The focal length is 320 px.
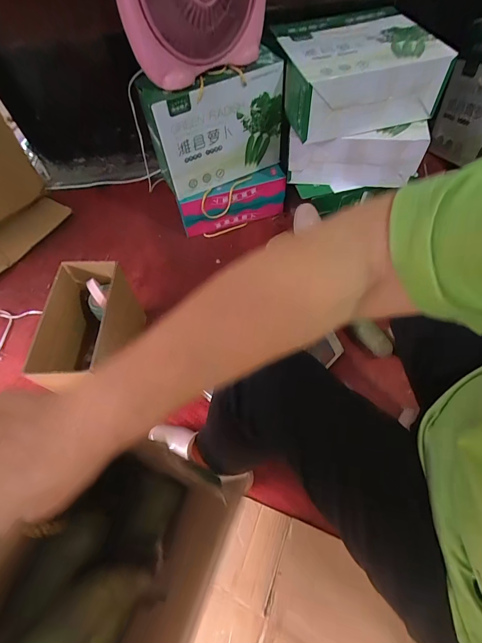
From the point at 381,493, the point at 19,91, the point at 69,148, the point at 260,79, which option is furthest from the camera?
the point at 69,148

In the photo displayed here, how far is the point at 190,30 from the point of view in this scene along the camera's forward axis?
0.700m

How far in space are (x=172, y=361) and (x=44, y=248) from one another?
1115mm

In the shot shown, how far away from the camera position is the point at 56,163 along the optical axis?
1197mm

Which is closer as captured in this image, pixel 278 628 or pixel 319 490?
pixel 319 490

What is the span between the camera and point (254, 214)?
3.421ft

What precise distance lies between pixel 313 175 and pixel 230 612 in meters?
1.031

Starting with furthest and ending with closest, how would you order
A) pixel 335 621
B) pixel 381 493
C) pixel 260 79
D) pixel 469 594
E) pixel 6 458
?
pixel 260 79 → pixel 335 621 → pixel 381 493 → pixel 469 594 → pixel 6 458

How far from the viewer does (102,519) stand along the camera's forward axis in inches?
14.90

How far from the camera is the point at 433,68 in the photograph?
0.745m

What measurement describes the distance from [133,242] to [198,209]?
0.247m

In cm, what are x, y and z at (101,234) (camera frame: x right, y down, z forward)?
(-46.1, -28.8, 104.9)

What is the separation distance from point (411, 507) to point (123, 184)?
3.957 feet

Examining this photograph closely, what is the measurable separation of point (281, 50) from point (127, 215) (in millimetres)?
649

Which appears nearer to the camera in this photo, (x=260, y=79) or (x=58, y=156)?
(x=260, y=79)

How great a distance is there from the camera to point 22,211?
111.5cm

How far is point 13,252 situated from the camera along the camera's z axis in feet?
3.441

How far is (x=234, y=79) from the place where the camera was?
0.753 metres

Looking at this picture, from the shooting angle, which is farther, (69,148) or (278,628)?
(69,148)

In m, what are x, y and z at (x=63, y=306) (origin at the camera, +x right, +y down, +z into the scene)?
(-0.389, -0.034, 0.699)

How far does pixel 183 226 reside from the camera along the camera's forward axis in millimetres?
1052

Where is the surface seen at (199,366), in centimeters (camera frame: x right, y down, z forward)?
(-2.5, 2.7, 19.3)

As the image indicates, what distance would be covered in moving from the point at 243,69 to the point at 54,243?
2.586ft
